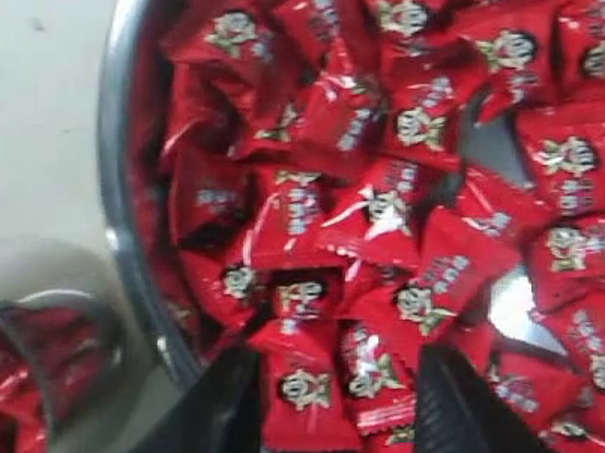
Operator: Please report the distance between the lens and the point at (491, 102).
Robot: 217 millimeters.
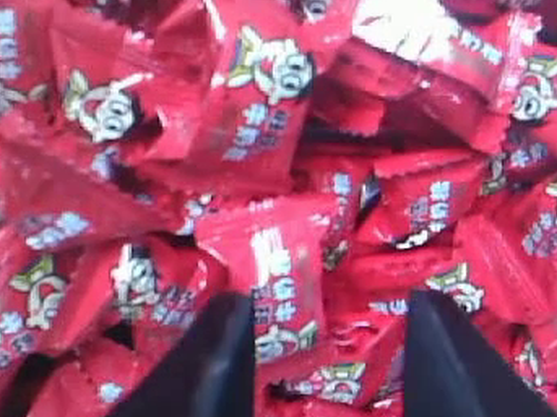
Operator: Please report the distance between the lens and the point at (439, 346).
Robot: 98 millimeters.
